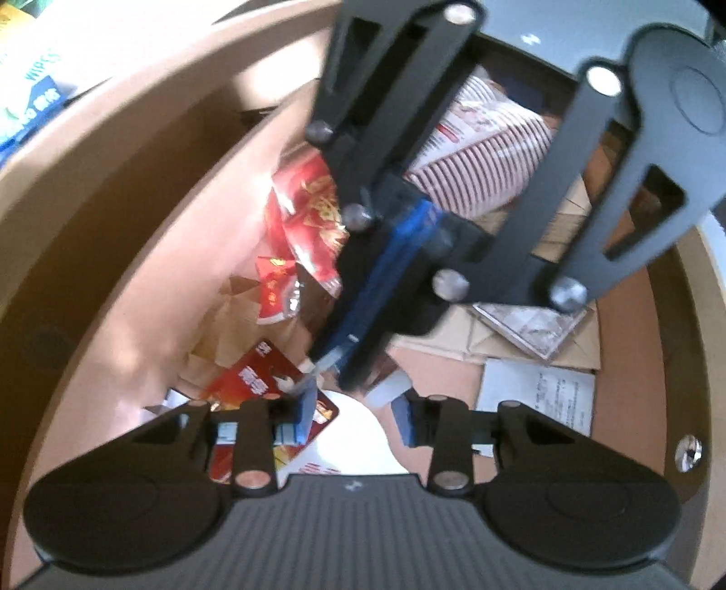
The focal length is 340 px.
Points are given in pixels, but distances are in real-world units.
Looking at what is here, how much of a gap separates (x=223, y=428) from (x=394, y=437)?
115 mm

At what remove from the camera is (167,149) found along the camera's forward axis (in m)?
0.38

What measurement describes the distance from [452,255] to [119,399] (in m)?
0.22

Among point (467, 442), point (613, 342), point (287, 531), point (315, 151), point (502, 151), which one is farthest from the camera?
point (315, 151)

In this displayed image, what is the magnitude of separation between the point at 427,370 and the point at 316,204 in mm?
129

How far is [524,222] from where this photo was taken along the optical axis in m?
0.06

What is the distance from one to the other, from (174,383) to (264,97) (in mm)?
390

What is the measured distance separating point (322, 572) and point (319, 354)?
0.07m

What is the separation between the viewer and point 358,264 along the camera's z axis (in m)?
0.09

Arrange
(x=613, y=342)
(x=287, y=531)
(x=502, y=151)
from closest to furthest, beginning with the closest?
(x=287, y=531)
(x=613, y=342)
(x=502, y=151)

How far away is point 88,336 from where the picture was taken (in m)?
0.16

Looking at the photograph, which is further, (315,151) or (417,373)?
(315,151)

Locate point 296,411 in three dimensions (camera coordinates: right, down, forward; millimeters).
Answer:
(-20, 38, 108)

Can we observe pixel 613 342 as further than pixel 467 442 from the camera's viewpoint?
Yes

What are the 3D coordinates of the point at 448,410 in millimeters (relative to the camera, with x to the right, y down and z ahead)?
(29, 34, 96)

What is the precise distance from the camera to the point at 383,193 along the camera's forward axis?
8.0cm

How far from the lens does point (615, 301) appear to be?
6.37 inches

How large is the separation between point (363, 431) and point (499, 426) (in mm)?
114

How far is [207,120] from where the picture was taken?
424 millimetres

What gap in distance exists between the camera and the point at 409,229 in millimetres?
78

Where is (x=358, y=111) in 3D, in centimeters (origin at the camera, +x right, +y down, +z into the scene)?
(0.1, -4.9, 8.0)

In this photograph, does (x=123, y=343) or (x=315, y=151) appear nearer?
(x=123, y=343)

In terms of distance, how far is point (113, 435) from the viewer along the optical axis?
17.2 cm
